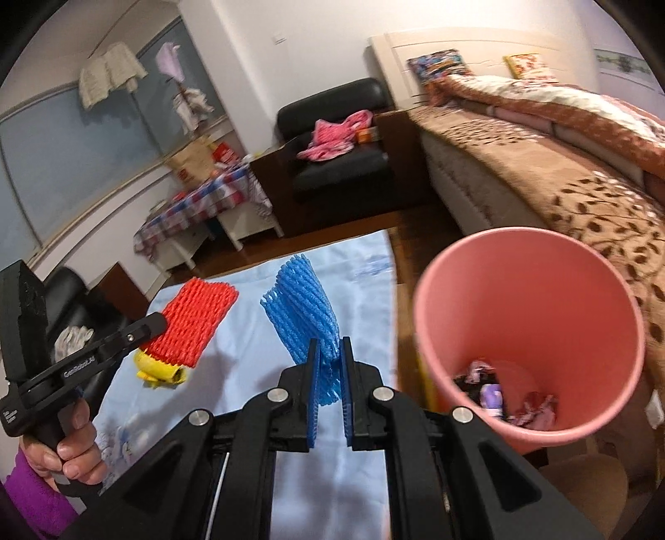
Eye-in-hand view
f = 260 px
The camera sees the surface at 203,236 at a depth of two hundred six centimetres.
The camera sees the surface at 189,114 at a depth of one hundred forty-five centimetres.
The camera sees the surface at 520,217 at a depth of thirty-nine centimetres.
